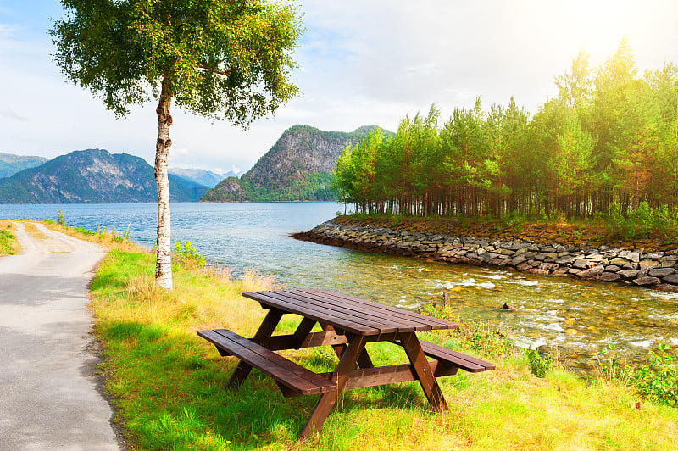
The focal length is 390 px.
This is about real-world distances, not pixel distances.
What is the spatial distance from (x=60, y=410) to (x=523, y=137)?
114ft

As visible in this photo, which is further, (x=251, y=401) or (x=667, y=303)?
(x=667, y=303)

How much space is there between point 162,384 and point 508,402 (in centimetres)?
444

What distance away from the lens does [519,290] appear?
1842 cm

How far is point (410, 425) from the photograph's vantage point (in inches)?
161

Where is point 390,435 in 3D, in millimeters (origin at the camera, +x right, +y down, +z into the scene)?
(512, 2093, 3898)

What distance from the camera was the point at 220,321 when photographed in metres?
8.12

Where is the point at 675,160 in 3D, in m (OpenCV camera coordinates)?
(20.32, -3.92, 23.62)

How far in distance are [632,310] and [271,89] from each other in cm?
1513

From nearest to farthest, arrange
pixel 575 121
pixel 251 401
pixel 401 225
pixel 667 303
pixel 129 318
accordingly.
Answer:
pixel 251 401
pixel 129 318
pixel 667 303
pixel 575 121
pixel 401 225

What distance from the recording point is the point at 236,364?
230 inches

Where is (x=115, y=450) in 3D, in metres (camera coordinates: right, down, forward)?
(-2.07, 2.08, 3.61)

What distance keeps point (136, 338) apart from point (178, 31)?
6.71 m

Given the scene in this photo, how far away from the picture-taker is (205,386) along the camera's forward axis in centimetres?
509

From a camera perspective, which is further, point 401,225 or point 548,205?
point 401,225

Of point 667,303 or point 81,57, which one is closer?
point 81,57

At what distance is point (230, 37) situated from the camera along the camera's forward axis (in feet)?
29.5

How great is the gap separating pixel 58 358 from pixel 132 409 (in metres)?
2.57

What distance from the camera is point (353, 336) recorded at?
13.3 ft

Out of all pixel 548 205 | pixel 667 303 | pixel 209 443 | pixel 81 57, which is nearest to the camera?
pixel 209 443

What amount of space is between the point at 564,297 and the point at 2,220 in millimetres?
54016

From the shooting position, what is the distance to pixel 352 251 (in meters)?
37.4

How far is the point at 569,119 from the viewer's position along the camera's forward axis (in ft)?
91.4
